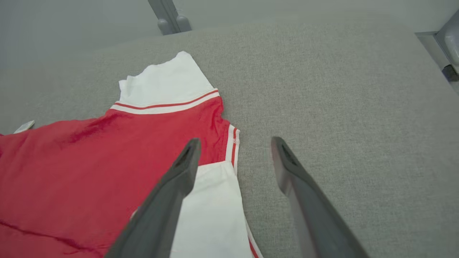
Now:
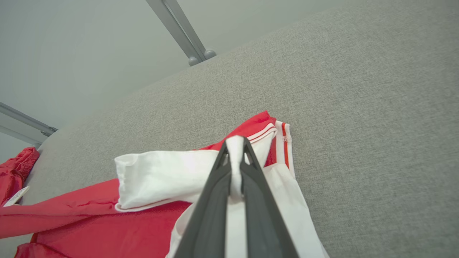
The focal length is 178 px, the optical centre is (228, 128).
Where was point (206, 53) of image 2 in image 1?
[178, 18]
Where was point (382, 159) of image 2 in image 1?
[297, 158]
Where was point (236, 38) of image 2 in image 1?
[213, 11]
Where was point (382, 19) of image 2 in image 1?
[333, 42]
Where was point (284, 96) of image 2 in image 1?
[241, 94]
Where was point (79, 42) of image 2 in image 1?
out of view
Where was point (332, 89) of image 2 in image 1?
[278, 96]
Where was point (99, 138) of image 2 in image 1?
[53, 98]
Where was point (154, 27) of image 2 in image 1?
out of view
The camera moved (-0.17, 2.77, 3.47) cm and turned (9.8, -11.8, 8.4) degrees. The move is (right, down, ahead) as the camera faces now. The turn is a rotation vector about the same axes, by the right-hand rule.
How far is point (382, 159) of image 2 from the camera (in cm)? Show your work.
Same point in image 1: (297, 158)
Lens distortion: too large to triangulate
Depth by eye ~ 14.5 cm
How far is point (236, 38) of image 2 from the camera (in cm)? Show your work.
Same point in image 1: (213, 11)
Lens distortion: small
Corrected for the turn = (213, 11) rotated by (-9.8, 11.8, -8.4) degrees = (236, 51)
Shift in y = 51 - 38 = 13 px
Pixels from centre = 51 - 128 = -77 px
Depth = (focal length * move down - pixels from centre * move ahead) / shift = (178 * 2.77 - (-77) * 3.47) / 13 = (493.06 - (-267.19)) / 13 = 760.25 / 13 = 58.5 cm
